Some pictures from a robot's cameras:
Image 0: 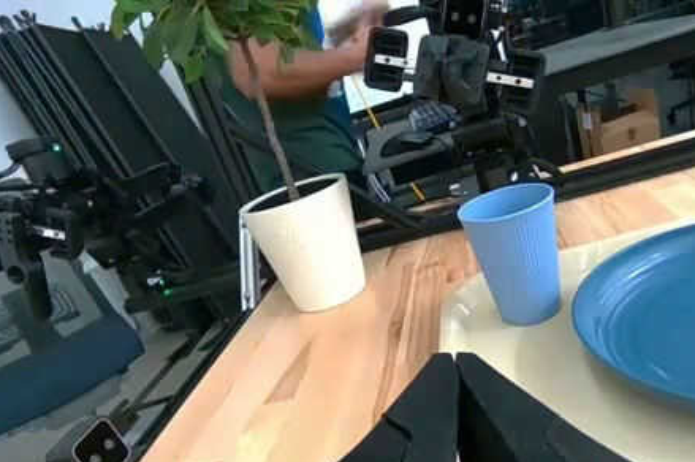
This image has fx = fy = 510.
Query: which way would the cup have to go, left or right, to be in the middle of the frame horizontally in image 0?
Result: left
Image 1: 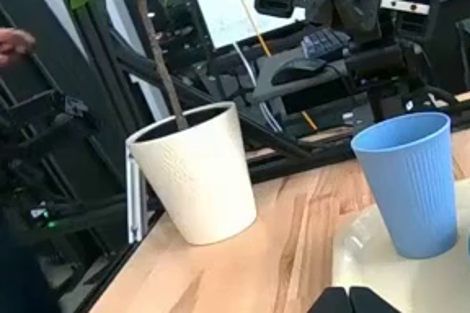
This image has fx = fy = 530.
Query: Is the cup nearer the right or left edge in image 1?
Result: right
